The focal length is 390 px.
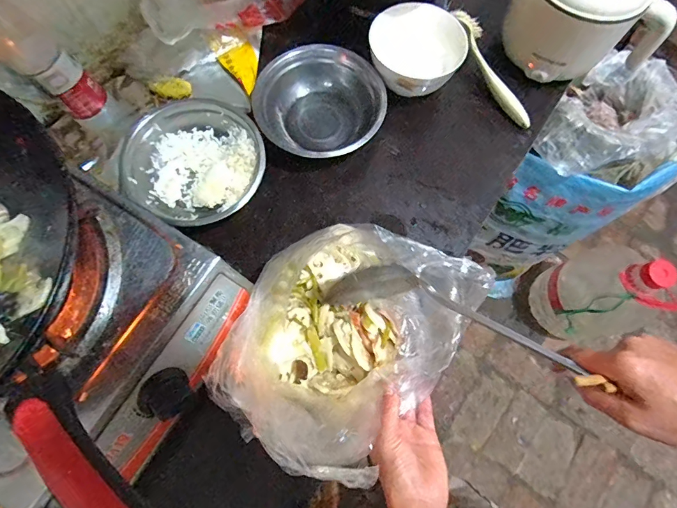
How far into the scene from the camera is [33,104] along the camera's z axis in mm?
543

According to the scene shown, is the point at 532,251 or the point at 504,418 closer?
the point at 532,251

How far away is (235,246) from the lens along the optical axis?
0.531 meters

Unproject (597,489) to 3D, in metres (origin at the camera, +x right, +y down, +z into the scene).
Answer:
(0.723, 0.659, 1.101)

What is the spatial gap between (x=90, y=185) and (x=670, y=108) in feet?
2.852

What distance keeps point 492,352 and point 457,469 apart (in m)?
0.354

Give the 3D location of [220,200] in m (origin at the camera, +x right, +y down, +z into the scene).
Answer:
(-0.163, -0.074, 0.541)

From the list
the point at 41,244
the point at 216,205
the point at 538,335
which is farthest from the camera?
the point at 538,335

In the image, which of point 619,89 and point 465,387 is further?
point 465,387

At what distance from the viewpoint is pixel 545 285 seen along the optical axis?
1220mm

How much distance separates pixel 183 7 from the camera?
1.923 feet

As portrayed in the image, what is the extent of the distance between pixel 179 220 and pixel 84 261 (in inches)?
4.48

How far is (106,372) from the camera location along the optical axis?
384 millimetres

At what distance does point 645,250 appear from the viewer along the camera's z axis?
1.402 m

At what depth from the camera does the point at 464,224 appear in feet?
1.804

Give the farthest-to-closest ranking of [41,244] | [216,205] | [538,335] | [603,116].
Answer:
[538,335] → [603,116] → [216,205] → [41,244]

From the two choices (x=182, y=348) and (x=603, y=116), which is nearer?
(x=182, y=348)

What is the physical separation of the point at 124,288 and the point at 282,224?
0.213 meters

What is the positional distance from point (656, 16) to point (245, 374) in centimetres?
70.2

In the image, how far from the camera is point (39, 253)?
38.5 centimetres

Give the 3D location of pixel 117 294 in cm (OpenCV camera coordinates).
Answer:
(-22.7, 4.2, 40.5)

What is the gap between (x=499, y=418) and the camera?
3.785 feet

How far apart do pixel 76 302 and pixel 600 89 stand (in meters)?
0.901
